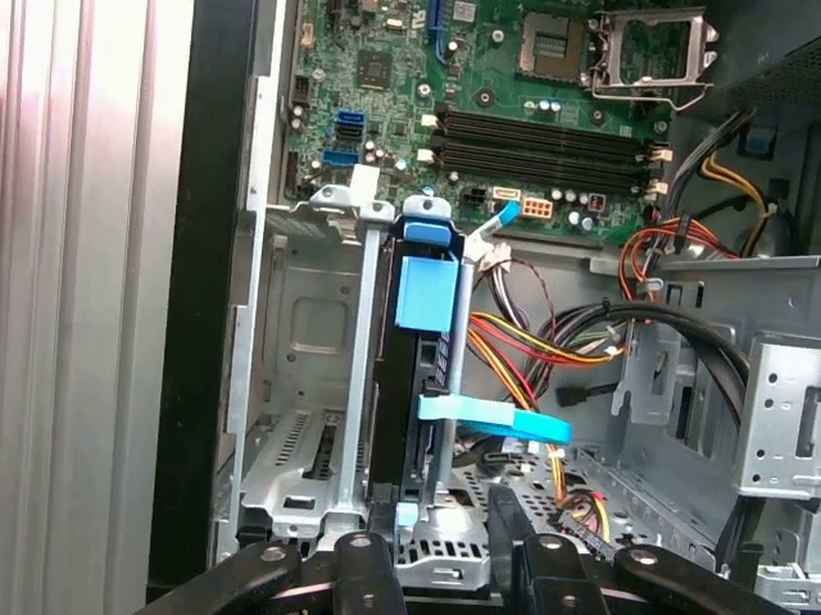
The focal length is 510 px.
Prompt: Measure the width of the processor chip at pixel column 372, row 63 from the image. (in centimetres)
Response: 2.1 cm

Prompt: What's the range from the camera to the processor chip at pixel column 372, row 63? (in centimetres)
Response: 31.0 cm

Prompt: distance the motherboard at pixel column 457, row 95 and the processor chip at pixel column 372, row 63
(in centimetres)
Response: 5.6 cm

